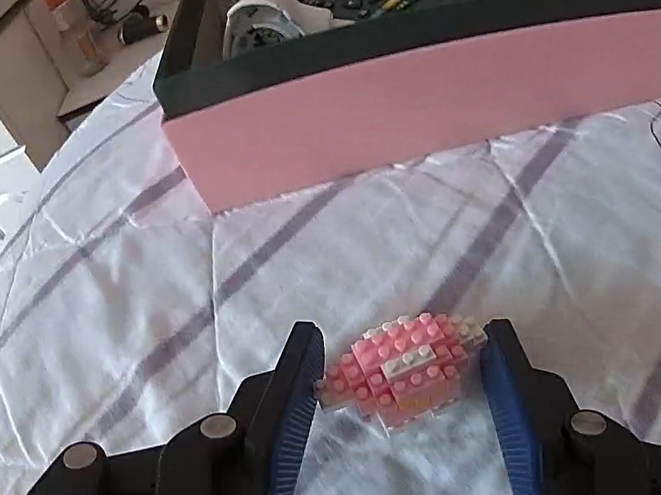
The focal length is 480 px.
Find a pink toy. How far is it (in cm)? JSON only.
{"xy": [406, 367], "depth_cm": 9.9}
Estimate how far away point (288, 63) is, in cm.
14.3
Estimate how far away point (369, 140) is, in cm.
17.0
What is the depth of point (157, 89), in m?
0.137
